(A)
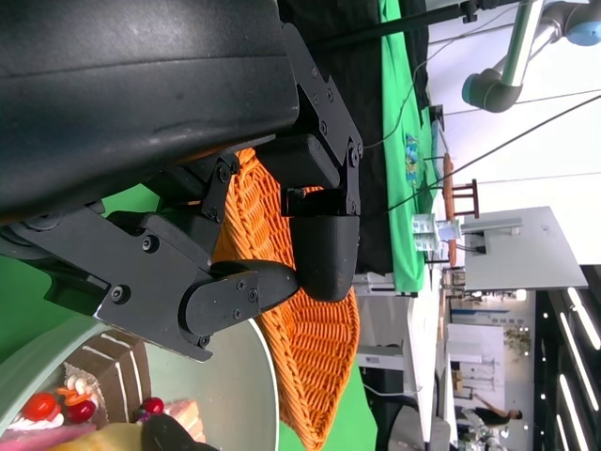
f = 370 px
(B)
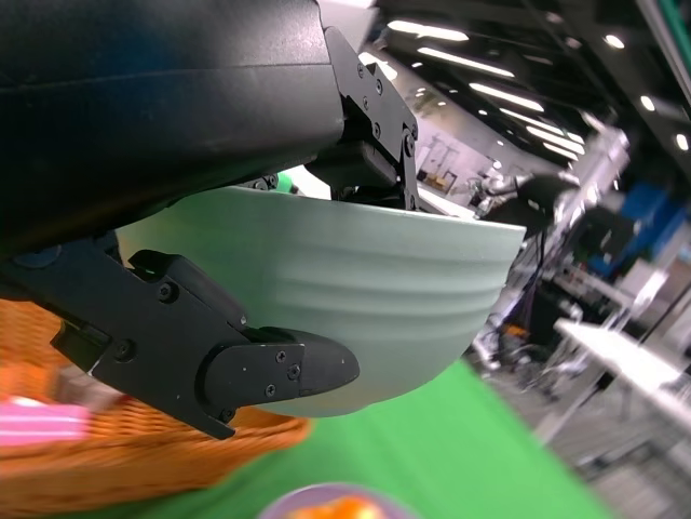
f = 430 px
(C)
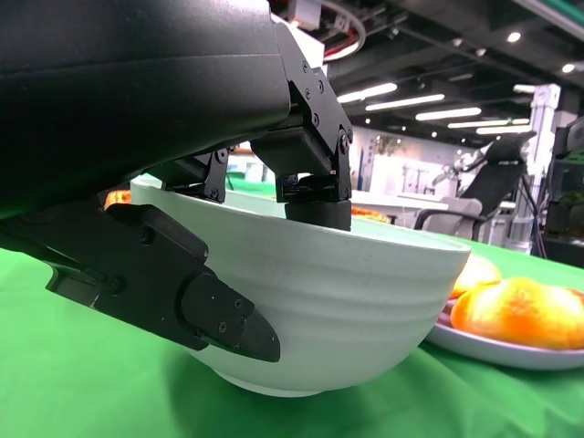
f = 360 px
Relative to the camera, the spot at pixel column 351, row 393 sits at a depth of 22 cm.
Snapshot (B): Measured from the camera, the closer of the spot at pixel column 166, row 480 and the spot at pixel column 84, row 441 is the spot at pixel column 84, row 441.
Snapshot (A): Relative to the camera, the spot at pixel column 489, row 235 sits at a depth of 144 cm.
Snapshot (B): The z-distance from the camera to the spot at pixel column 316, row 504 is 34 cm.
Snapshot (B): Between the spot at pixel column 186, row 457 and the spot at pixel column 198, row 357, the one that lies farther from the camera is the spot at pixel column 186, row 457.
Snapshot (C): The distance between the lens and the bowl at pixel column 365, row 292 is 15 cm.
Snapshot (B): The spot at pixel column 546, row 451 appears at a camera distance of 61 cm.
